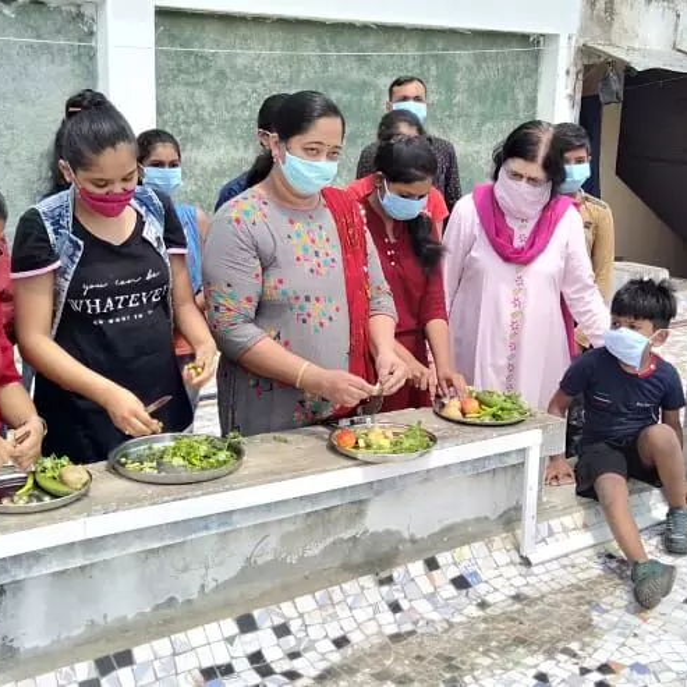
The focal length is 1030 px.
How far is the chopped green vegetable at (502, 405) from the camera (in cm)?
339.1
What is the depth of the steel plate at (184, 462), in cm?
257.3
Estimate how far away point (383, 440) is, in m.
2.85
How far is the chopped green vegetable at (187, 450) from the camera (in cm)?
271.1
